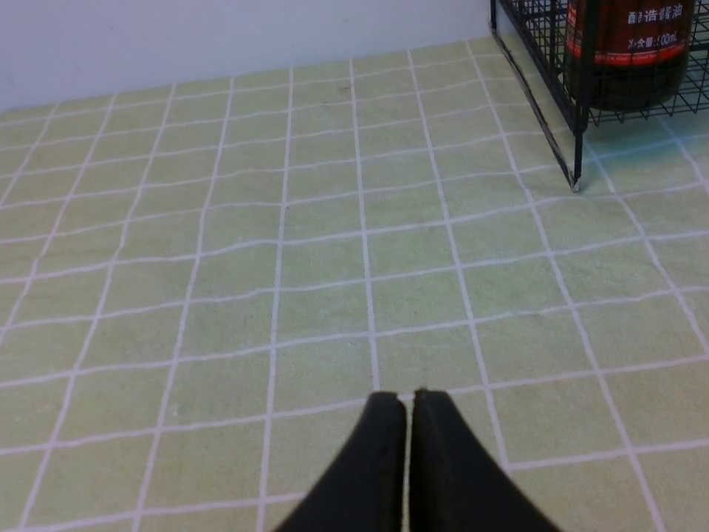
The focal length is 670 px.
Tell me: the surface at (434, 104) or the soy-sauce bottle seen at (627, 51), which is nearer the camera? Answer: The soy-sauce bottle seen at (627, 51), I think.
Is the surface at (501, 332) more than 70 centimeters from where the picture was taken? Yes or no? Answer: No
